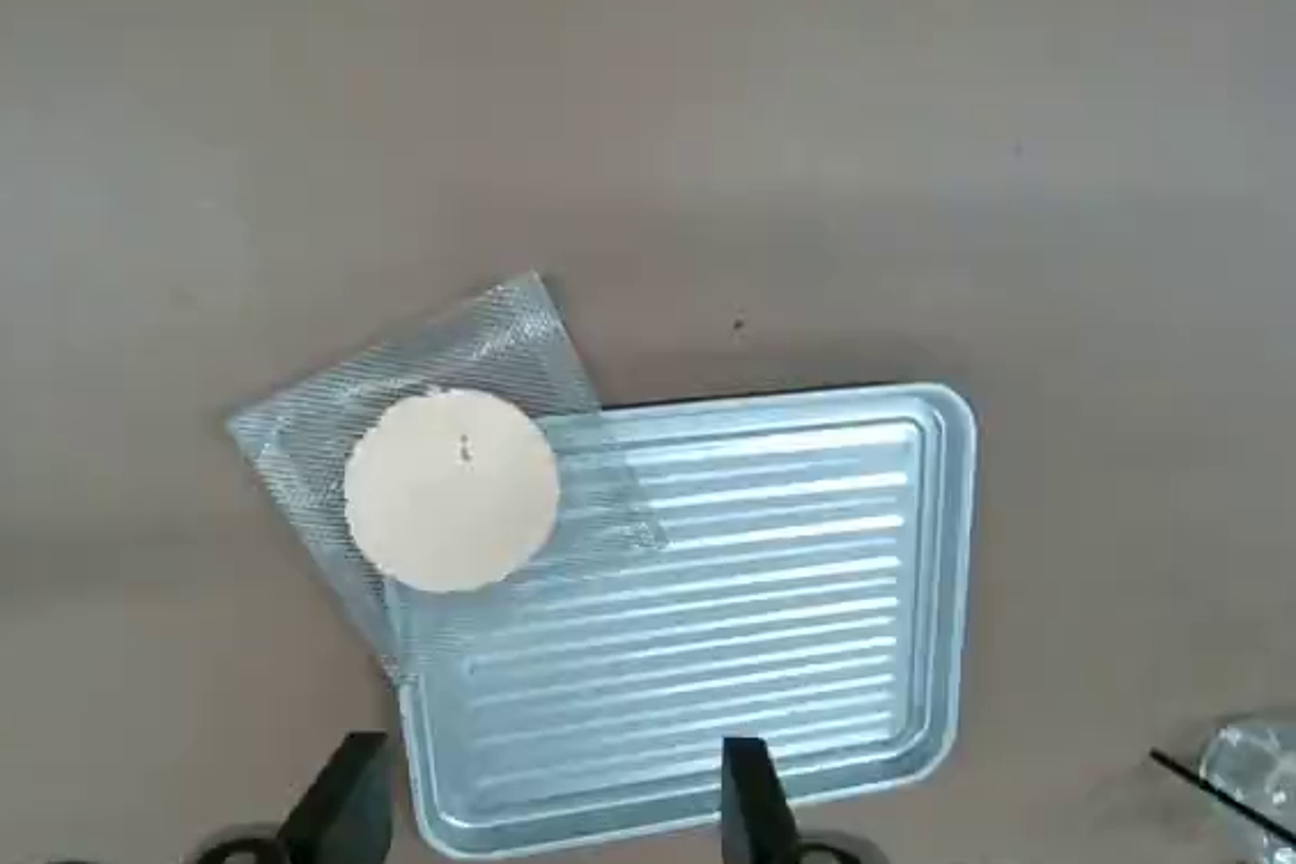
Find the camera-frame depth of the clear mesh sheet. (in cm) approximately 35.3 cm
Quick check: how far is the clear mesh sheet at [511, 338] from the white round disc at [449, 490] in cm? approximately 6.5 cm
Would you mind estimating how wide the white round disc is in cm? approximately 8.2 cm
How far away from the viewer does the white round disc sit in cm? approximately 35.1 cm
